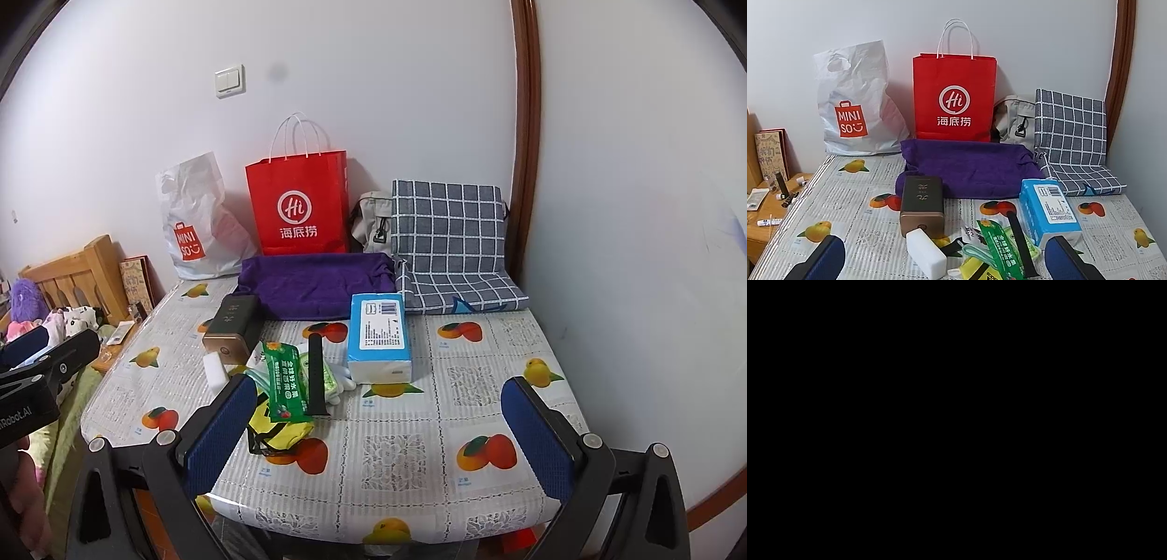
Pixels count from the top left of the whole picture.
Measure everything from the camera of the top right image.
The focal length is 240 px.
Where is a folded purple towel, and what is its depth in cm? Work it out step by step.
Pixel: (969, 168)
Edges: (905, 167), (1043, 173)
Apparent span = √((1043 - 905)² + (173 - 167)²) = 138 px
True span ≈ 34.9 cm
Depth = focal length × true span / apparent span = 240 × 34.9 / 138 = 60.7 cm
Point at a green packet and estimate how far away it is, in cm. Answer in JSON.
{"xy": [1002, 253], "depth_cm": 35.6}
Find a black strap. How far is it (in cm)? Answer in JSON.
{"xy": [1022, 245], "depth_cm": 37.8}
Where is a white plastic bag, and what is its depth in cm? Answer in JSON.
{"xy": [856, 105], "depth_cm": 56.1}
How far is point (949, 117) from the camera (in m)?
0.679
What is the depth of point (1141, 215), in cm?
59.9
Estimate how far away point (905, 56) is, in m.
0.689
